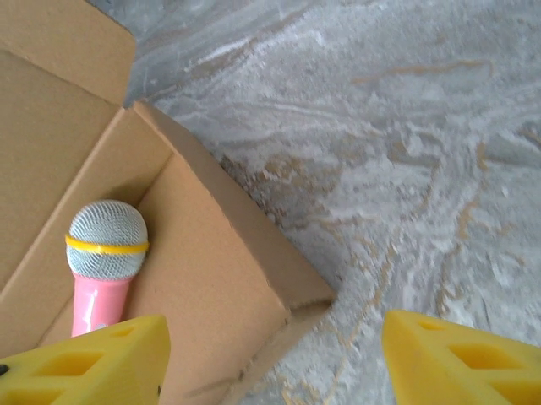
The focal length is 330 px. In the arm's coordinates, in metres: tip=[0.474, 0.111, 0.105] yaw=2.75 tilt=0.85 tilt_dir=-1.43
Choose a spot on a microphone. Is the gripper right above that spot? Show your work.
Microphone: at (107, 236)
Where the gripper would land: (362, 309)
Offset right in the picture: about -0.139 m
Offset up in the picture: about 0.044 m
Picture right, in the arm's axes = (cos(yaw), sin(yaw)) = (cos(2.75), sin(2.75)) = (-0.924, 0.382)
Picture up, in the arm's axes = (-sin(yaw), cos(yaw)) = (-0.382, -0.924)
Move = offset right * picture right + offset up * picture up = -0.139 * (-0.924, 0.382) + 0.044 * (-0.382, -0.924) = (0.112, -0.094) m
Goal = tip + move = (0.474, 0.111) + (0.112, -0.094) = (0.586, 0.017) m
Distance to move = sqrt(0.112^2 + (-0.094)^2) = 0.146 m
Lined up (within 0.02 m)? 0.146 >= 0.02, so no
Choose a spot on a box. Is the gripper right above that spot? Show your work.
Box: at (239, 295)
Where the gripper would land: (362, 309)
Offset right in the picture: about -0.073 m
Offset up in the picture: about 0.008 m
Picture right, in the arm's axes = (cos(yaw), sin(yaw)) = (cos(2.75), sin(2.75)) = (-0.924, 0.382)
Picture up, in the arm's axes = (-sin(yaw), cos(yaw)) = (-0.382, -0.924)
Move = offset right * picture right + offset up * picture up = -0.073 * (-0.924, 0.382) + 0.008 * (-0.382, -0.924) = (0.064, -0.035) m
Goal = tip + move = (0.474, 0.111) + (0.064, -0.035) = (0.538, 0.076) m
Distance to move = sqrt(0.064^2 + (-0.035)^2) = 0.073 m
Lined up (within 0.02 m)? 0.073 >= 0.02, so no
